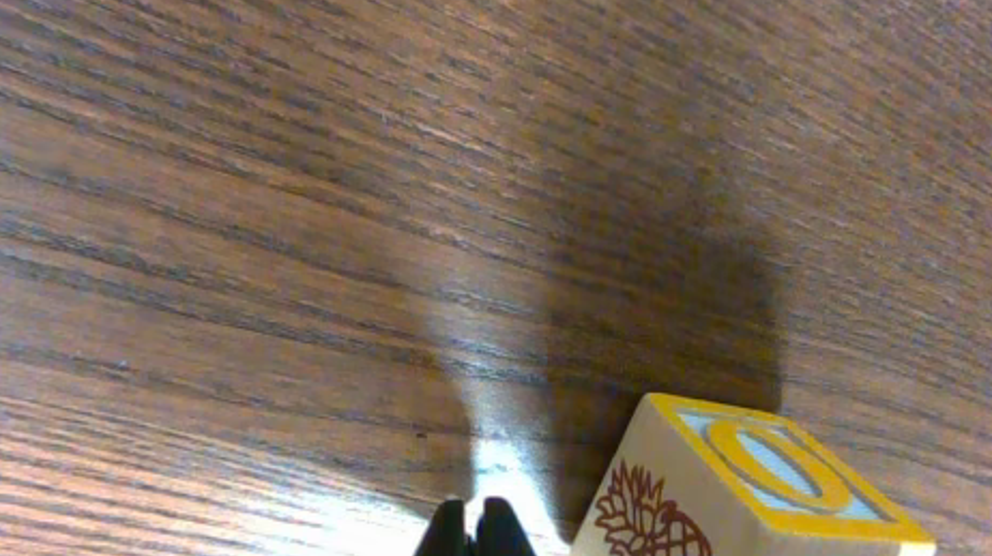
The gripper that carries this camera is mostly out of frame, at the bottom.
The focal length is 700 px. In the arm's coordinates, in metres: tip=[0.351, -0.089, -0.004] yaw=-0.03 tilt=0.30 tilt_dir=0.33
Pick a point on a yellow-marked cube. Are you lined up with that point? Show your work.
Yellow-marked cube: at (739, 527)
Going straight down, the gripper lands at: (461, 503)
Error right in the image ≈ 0.027 m
Error up in the image ≈ 0.011 m (as if seen from straight overhead; perspective puts the point's pixel below the landing spot)
Image right, in the arm's axes = (cos(yaw), sin(yaw)) = (cos(-0.03), sin(-0.03)) = (1.000, -0.030)
Image up, in the arm's axes = (-sin(yaw), cos(yaw)) = (0.030, 1.000)
Move = error right * image right + error up * image up = 0.027 * (1.000, -0.030) + 0.011 * (0.030, 1.000) = (0.027, 0.010) m
Goal = tip + move = (0.351, -0.089) + (0.027, 0.010) = (0.378, -0.079) m
Distance to move = sqrt(0.027^2 + 0.010^2) = 0.029 m
Lined up (within 0.02 m)? 0.029 >= 0.02, so no
